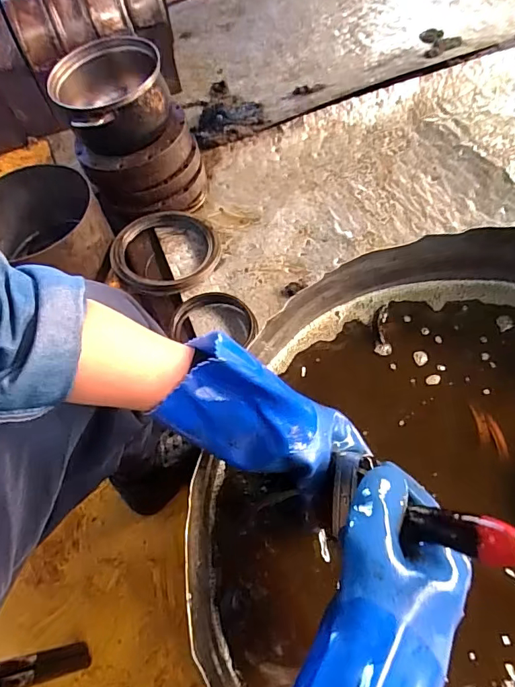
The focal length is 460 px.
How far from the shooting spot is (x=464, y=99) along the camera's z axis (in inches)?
47.89

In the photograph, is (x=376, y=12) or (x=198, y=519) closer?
(x=198, y=519)

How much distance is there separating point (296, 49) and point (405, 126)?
49.8 cm

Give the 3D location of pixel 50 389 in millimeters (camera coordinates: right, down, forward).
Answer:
(-148, 33, 327)

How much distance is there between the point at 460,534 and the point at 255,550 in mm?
214

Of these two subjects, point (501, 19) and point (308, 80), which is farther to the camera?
point (501, 19)

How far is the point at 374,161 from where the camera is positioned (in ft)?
3.640

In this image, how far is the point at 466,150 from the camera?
111.2 cm

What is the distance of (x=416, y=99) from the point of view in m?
1.199

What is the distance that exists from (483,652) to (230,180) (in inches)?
38.17

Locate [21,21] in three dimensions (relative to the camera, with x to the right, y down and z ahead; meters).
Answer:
(-0.570, -0.777, 1.105)

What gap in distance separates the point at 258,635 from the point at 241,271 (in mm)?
668

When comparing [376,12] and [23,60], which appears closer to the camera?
[23,60]

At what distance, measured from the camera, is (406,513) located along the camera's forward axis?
317mm

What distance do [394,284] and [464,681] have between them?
39.0 centimetres

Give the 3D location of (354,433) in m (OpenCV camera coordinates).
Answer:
(0.090, 0.083, 0.425)

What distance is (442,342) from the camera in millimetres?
530

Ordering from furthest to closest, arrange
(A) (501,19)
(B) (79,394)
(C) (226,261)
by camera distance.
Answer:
(A) (501,19)
(C) (226,261)
(B) (79,394)

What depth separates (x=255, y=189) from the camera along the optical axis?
1.052m

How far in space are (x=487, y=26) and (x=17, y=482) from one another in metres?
1.796

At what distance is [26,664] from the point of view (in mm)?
551

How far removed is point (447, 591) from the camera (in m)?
0.288

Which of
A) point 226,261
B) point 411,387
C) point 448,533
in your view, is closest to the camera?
point 448,533
